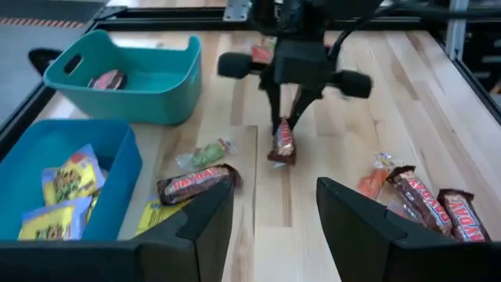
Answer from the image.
To slide the blue bin at (157, 98) toward the centre of the photo, which side of it should I push, left or right?
Left
Imagine a barrier running down the right edge of the frame. Which would be nearer to it sideways, the dark brown-red candy bar at (178, 188) or the yellow packet at (55, 222)?
The dark brown-red candy bar
Of the yellow packet at (55, 222) or the dark brown-red candy bar at (178, 188), which one would someone be wrong to call the one on the left in this photo?
The dark brown-red candy bar
